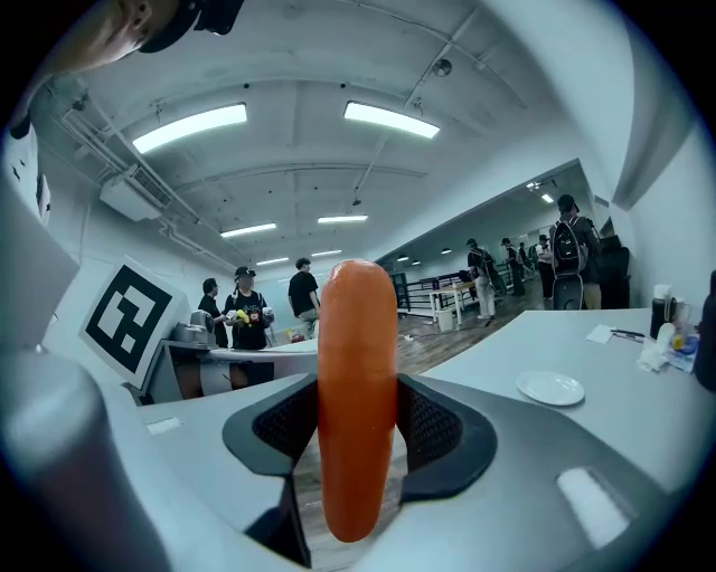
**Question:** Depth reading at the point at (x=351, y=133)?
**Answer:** 1.98 metres

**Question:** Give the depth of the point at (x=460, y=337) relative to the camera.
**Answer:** 2.30 metres

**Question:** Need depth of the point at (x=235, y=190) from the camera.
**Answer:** 2.54 metres

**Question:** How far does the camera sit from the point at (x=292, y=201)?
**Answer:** 3.51 metres

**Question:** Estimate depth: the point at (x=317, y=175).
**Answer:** 2.90 metres

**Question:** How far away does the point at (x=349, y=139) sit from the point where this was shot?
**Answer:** 2.07 metres

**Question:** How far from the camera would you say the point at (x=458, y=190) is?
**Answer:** 2.56 metres

